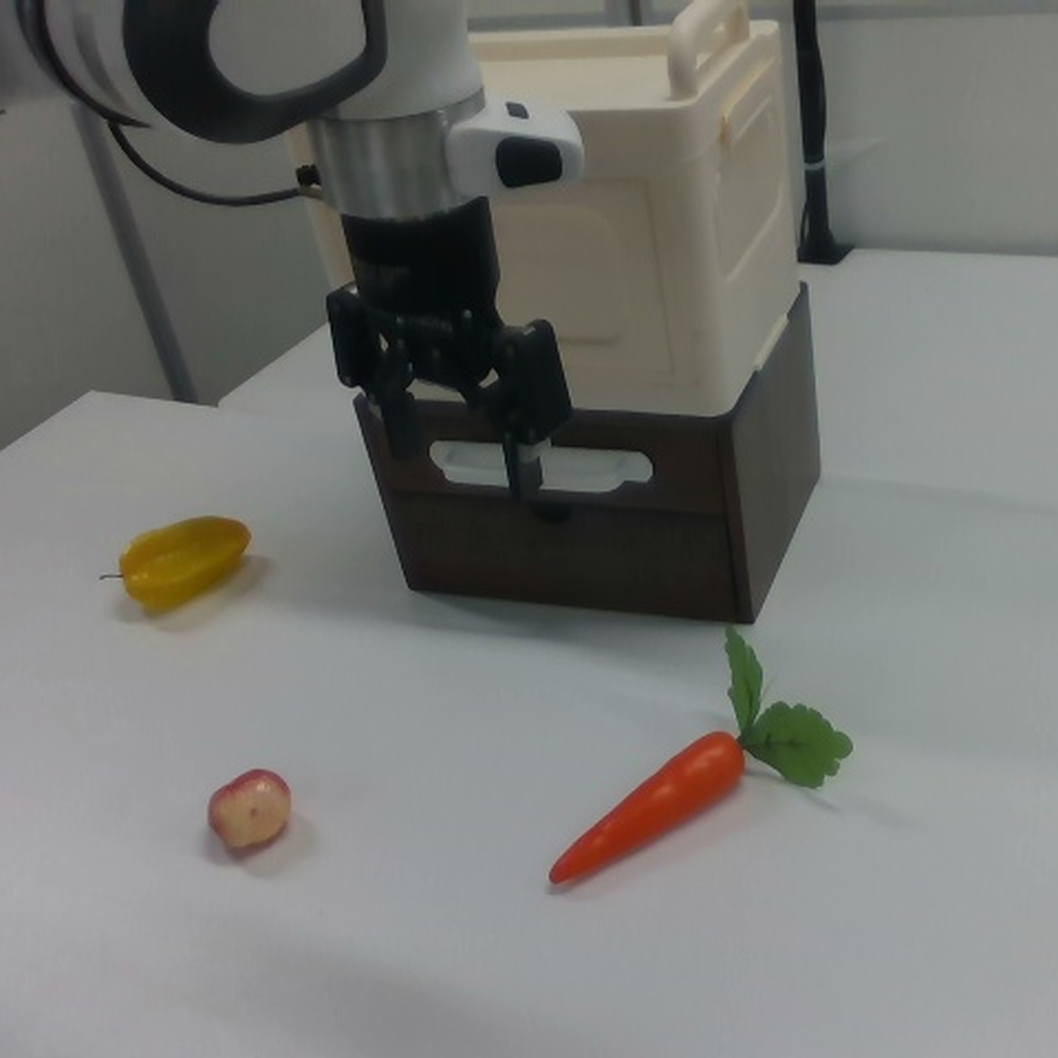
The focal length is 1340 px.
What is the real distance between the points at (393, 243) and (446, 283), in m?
0.032
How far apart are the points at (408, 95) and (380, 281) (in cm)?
9.8
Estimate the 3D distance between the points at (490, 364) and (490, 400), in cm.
2.3
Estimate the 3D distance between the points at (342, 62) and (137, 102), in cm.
8.6
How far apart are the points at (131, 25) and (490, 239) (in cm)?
21.0
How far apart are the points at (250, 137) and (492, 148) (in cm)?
12.0
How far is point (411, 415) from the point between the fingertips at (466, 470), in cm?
4.9
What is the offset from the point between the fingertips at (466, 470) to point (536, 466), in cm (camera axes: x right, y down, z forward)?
4.4, -0.1, -3.9
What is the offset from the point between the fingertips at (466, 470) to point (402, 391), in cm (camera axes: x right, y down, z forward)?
-3.8, -4.6, 0.3
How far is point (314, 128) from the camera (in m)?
0.638
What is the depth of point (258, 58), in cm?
54.4
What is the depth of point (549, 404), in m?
0.717
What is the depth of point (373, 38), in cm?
57.8
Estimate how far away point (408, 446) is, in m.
0.793
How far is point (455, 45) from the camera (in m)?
0.626
